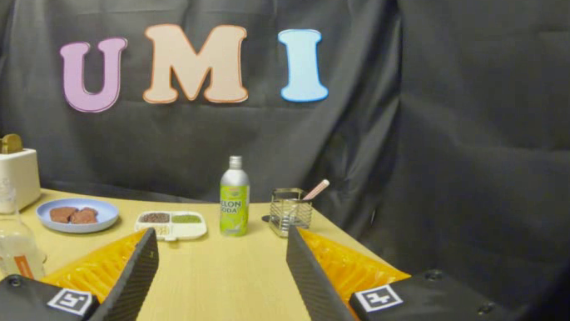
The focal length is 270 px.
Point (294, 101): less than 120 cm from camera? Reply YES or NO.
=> YES
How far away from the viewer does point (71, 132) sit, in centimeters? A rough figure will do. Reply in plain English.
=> Relative to the camera, point (71, 132) sits at a depth of 81 cm.
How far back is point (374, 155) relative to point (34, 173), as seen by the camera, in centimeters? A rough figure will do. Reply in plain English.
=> Compared with point (34, 173), point (374, 155) is farther from the lens by 35 cm.
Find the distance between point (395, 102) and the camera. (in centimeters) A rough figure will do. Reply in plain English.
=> The distance between the lens and point (395, 102) is 89 cm.
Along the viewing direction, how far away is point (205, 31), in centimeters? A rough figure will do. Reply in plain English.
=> The picture puts point (205, 31) at a depth of 84 cm.
